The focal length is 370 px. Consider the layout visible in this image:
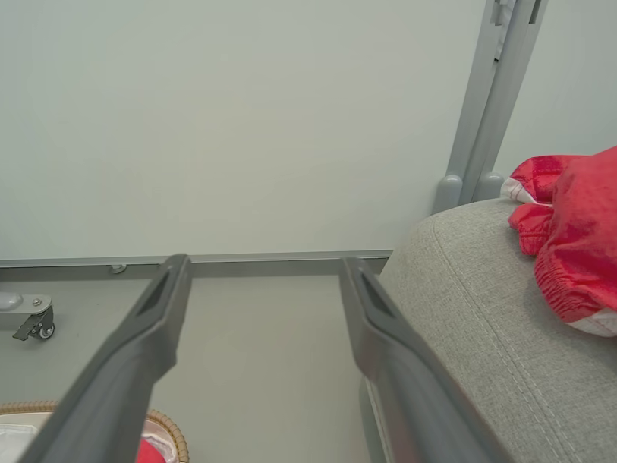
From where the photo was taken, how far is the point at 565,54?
1.887 ft

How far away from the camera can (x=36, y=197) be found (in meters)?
0.62

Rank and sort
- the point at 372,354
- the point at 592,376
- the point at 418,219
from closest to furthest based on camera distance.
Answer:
the point at 372,354 → the point at 592,376 → the point at 418,219

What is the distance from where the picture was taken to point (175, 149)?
0.60 m

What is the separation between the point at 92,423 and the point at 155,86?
0.58 m

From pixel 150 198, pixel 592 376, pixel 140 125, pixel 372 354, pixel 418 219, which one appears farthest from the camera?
pixel 418 219

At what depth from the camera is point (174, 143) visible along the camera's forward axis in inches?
23.28

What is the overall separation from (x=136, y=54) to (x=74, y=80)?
10.9cm

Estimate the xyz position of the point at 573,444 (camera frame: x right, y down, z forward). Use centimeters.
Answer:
(14.1, 11.4, 21.4)

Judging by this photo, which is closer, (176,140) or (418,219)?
(176,140)

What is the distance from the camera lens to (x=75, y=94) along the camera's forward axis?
528mm

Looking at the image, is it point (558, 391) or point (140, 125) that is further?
point (140, 125)

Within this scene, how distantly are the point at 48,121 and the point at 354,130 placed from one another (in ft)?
1.63

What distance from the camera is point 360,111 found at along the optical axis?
1.952 feet

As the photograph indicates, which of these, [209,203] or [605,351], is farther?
[209,203]

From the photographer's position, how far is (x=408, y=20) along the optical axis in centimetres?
52.9

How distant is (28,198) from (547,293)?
768mm

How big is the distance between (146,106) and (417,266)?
0.46 meters

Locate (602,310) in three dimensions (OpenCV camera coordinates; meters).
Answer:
(0.165, 0.044, 0.230)

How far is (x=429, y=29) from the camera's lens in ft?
1.77

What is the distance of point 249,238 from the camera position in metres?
0.71

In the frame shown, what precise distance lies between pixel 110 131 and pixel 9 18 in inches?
7.91

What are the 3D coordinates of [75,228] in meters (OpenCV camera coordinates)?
(-0.452, -0.007, 0.667)
